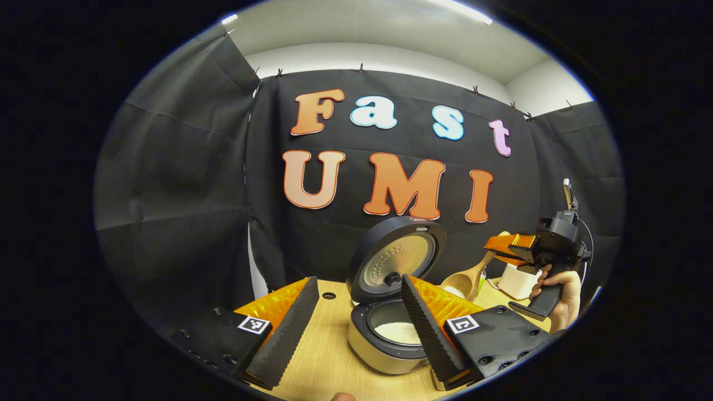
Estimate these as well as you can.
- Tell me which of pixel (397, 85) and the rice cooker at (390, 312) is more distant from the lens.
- pixel (397, 85)
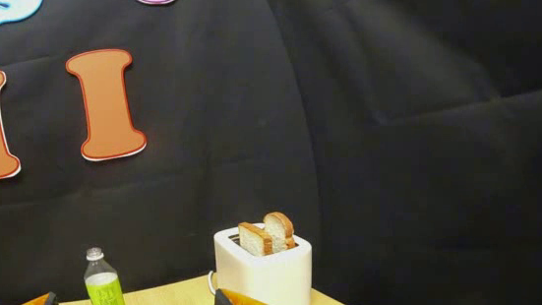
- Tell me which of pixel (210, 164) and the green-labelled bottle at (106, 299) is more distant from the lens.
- pixel (210, 164)
